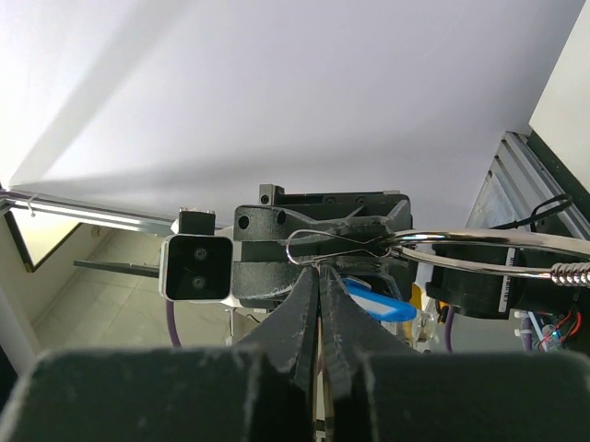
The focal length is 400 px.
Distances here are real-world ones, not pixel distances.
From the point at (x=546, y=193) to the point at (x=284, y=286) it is 42.2 cm.
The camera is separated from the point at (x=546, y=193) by 47.7 cm.
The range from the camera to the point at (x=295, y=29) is 57.8 cm.
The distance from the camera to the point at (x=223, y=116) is 68.2 cm.
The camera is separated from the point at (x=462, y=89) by 59.0 cm.
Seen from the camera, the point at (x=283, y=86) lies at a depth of 63.3 cm.
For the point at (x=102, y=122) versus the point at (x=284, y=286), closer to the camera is the point at (x=284, y=286).
